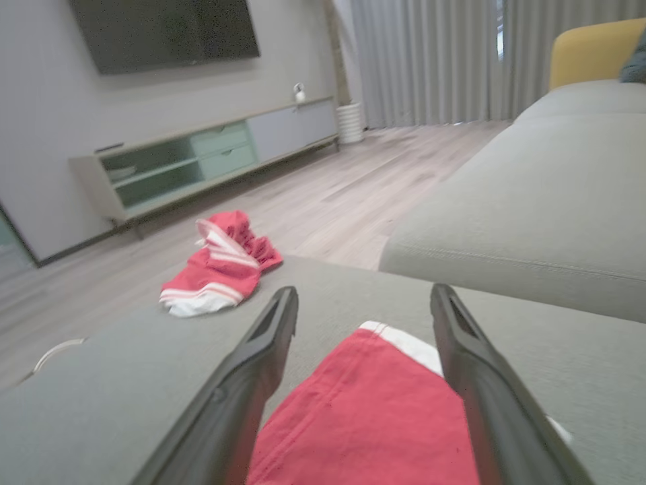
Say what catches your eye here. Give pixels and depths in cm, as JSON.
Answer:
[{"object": "low cabinet", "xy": [198, 157], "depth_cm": 228.9}]

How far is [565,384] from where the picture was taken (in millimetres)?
224

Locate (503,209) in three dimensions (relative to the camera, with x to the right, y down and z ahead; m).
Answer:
(0.319, -0.060, 0.562)

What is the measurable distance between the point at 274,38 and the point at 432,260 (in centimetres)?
309.9

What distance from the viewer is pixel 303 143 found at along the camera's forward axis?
9.677ft

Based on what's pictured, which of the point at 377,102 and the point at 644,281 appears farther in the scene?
the point at 377,102

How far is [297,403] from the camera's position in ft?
0.673

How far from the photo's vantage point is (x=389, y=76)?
3.837 meters

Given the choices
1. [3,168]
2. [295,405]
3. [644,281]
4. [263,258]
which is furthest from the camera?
[3,168]

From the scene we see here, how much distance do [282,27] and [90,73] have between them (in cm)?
166.4

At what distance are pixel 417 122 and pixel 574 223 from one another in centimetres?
369.6

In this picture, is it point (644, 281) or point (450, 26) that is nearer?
point (644, 281)

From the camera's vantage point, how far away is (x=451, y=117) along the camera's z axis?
11.677ft

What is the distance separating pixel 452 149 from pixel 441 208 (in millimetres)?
2179

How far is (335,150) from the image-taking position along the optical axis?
136.41 inches

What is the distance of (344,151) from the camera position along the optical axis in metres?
3.318

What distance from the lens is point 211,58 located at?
8.376 ft

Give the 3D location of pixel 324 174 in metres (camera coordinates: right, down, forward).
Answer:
(0.018, -0.527, 2.639)
